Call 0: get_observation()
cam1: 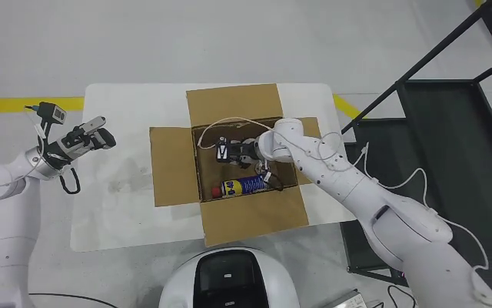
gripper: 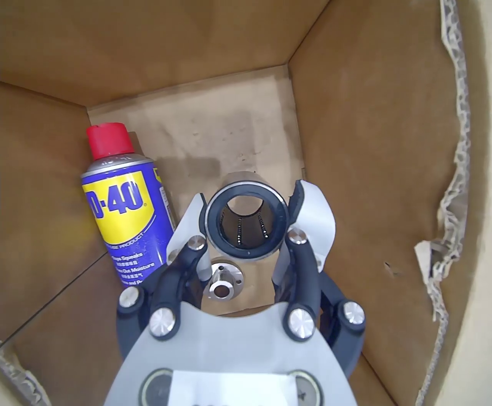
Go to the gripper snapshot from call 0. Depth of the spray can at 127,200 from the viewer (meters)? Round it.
0.15 meters
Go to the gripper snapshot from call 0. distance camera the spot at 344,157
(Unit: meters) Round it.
0.14 meters
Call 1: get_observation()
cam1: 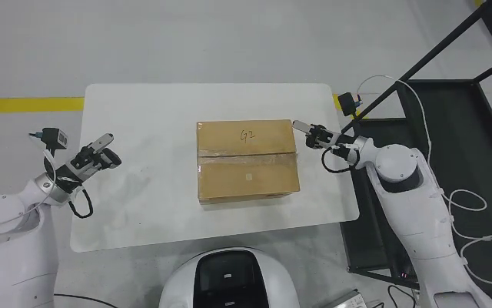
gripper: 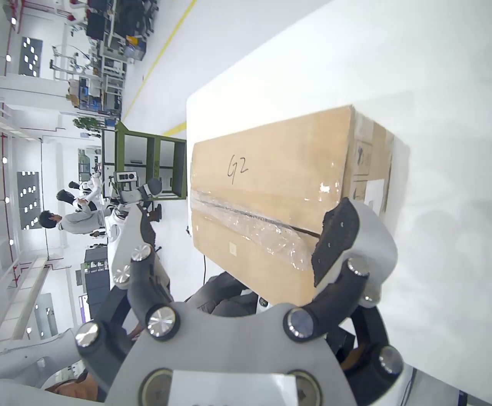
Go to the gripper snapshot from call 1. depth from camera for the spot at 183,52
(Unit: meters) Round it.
2.45 meters
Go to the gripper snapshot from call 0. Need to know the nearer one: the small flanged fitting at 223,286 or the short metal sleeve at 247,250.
the short metal sleeve
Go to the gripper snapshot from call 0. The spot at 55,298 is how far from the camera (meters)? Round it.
0.11 meters
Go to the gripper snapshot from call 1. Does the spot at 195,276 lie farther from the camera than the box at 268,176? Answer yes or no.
yes
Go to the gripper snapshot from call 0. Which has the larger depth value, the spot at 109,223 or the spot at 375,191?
the spot at 109,223
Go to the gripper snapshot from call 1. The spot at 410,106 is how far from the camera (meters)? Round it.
0.23 meters
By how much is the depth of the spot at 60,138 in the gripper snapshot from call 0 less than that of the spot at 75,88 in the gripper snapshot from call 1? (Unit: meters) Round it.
4.45 meters
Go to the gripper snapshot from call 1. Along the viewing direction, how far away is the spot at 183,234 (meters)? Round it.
2.50 meters
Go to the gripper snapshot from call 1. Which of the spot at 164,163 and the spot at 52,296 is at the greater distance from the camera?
the spot at 52,296
